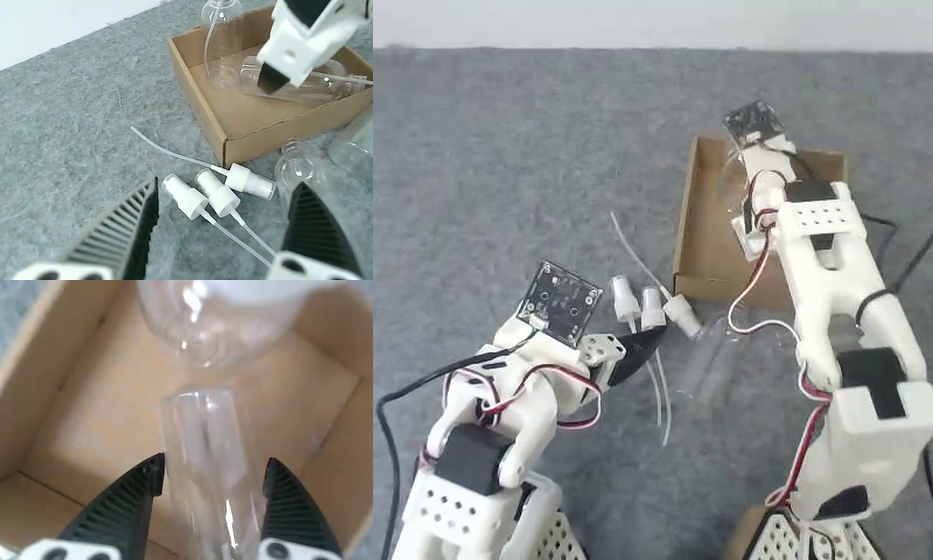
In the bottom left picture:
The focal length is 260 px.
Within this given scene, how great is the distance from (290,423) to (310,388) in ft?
0.098

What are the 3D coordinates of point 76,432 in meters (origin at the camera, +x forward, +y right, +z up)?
(0.183, -0.075, -0.009)

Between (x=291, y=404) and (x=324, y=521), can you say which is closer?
(x=324, y=521)

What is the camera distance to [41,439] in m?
0.181

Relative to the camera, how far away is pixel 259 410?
19.6cm

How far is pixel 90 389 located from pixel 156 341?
5.5 cm

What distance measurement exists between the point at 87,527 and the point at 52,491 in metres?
0.112

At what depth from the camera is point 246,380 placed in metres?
0.192

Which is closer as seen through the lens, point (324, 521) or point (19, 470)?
point (324, 521)

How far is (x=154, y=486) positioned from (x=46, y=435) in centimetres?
10.4

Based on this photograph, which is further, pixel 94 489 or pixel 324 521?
pixel 94 489

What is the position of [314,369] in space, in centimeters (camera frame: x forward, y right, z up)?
(19.6, 9.5, 3.8)

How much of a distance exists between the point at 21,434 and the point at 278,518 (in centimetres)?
15.1

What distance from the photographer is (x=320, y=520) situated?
0.286 ft

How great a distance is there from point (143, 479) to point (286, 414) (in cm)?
13.0

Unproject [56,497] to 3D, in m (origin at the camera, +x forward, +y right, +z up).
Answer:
(0.178, -0.086, -0.051)

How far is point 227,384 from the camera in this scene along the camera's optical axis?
19.1 cm

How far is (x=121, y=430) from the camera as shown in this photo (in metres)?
0.185

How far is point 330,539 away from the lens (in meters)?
0.079

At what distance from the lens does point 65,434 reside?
0.182 meters

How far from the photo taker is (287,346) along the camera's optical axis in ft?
0.630
